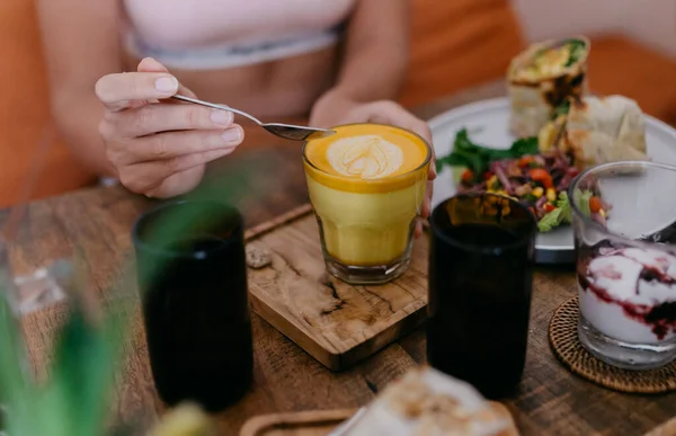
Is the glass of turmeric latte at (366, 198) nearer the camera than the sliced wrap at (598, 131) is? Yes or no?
yes
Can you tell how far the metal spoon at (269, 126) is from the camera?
82.2 centimetres
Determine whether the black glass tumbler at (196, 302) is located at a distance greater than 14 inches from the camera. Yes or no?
yes
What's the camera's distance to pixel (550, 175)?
91.4 centimetres
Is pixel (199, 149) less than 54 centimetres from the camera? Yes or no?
no
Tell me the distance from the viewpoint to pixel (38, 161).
125.7 centimetres
